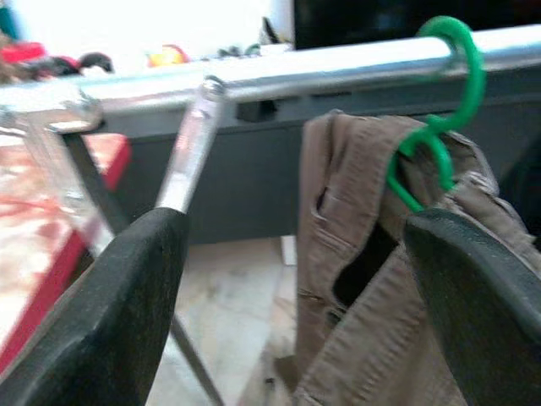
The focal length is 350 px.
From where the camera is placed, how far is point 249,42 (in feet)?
3.16

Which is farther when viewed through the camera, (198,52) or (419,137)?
(198,52)

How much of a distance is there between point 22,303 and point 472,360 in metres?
0.27

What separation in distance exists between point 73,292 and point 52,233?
0.814 ft

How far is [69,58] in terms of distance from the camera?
3.034ft

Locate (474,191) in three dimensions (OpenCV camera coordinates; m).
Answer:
(0.084, -0.005, 0.140)

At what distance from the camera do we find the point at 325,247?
0.26 meters

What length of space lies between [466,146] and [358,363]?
0.14 m

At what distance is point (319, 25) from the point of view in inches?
33.21

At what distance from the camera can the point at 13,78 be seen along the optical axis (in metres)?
0.86

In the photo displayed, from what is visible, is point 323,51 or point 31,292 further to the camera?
point 31,292

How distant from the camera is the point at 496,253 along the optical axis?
0.07 m

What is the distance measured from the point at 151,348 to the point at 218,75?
0.13 meters

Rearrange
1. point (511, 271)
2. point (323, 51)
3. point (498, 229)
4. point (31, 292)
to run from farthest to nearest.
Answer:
point (31, 292) > point (323, 51) > point (498, 229) > point (511, 271)

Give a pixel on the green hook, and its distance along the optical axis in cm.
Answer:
(439,127), 17.6 cm

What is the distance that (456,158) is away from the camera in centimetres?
20.1

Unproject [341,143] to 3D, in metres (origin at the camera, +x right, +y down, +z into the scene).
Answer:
(0.047, -0.042, 0.233)

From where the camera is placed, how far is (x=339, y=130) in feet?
0.77
